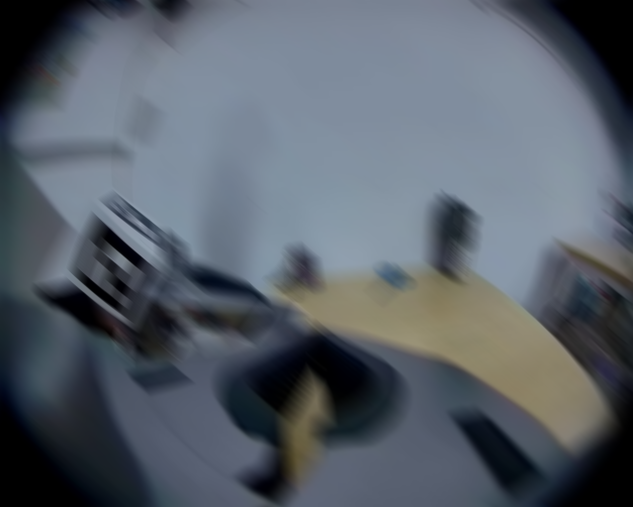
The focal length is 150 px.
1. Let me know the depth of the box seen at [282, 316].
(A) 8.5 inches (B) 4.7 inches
(A)
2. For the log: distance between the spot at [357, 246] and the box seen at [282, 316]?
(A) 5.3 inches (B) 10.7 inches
(B)
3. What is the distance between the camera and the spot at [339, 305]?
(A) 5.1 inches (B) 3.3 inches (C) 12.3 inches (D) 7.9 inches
(C)
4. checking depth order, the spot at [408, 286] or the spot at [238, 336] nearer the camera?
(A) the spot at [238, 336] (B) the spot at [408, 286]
(A)
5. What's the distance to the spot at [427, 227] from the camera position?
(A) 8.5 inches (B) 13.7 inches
(B)
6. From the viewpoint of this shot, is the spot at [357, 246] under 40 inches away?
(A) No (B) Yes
(B)
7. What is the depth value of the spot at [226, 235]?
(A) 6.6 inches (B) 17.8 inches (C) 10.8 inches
(B)
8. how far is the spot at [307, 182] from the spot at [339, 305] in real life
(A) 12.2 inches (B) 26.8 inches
(A)
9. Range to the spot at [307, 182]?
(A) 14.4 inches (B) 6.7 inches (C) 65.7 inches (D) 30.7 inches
(A)
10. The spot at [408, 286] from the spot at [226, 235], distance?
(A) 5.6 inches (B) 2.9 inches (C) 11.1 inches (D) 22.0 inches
(D)
